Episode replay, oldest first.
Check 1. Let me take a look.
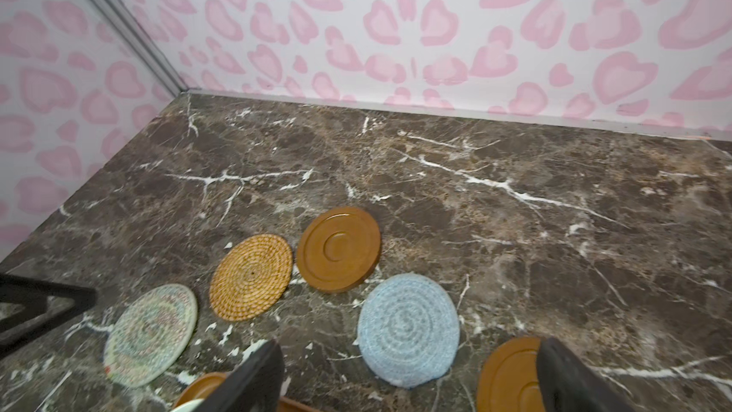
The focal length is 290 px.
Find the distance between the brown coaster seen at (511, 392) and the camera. 0.259 meters
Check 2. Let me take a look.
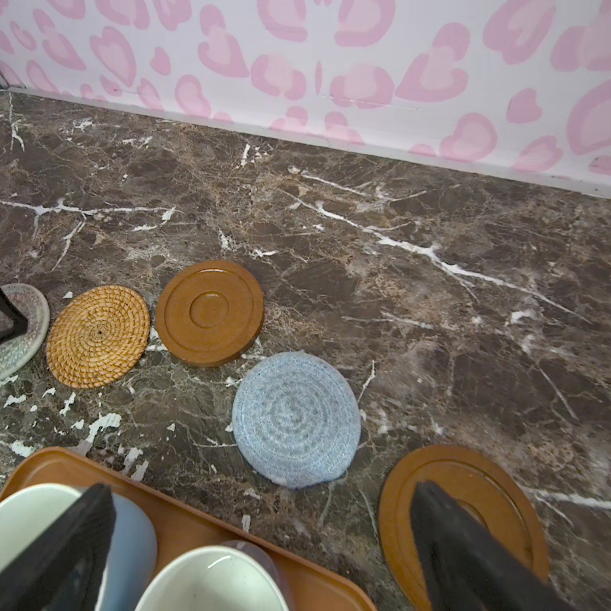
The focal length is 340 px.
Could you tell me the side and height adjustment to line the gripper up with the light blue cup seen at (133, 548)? Left by 0.072 meters, down by 0.120 meters
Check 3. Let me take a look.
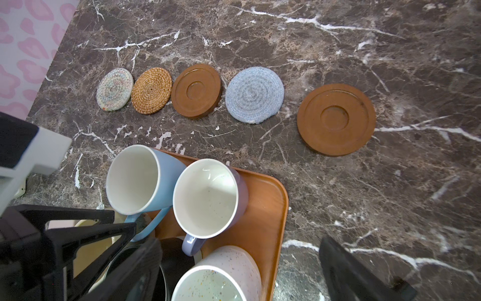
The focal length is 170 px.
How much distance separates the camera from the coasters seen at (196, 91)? 0.342 meters
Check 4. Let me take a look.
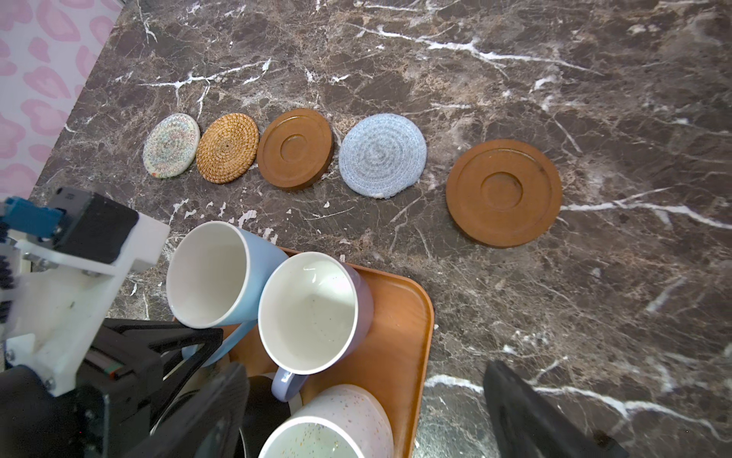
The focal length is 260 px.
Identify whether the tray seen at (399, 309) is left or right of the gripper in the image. Right
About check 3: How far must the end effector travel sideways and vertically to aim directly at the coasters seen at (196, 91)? Left by 0.082 meters, up by 0.035 meters
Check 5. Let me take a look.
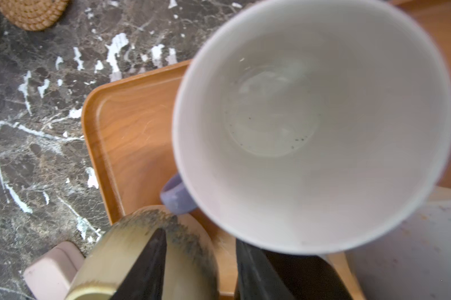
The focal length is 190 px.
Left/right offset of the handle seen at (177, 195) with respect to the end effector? Left by 0.011 meters
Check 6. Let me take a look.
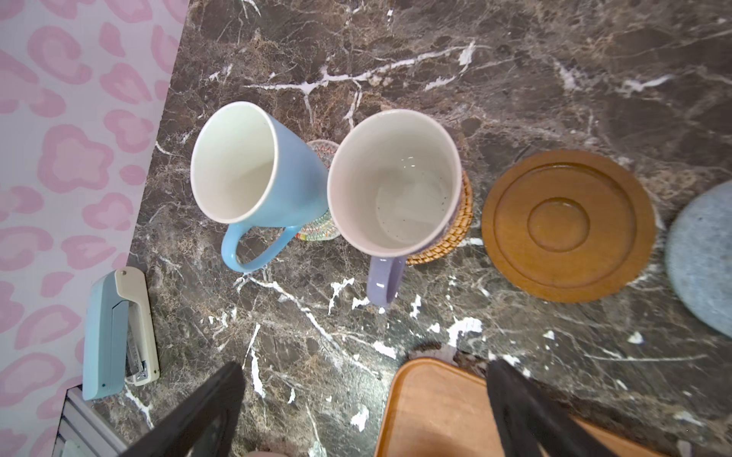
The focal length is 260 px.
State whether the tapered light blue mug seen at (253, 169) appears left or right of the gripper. Left
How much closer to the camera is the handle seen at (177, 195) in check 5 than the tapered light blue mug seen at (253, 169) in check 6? 0.136 meters
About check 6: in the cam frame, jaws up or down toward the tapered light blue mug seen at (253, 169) Up
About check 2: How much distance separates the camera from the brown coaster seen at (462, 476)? 0.256 meters
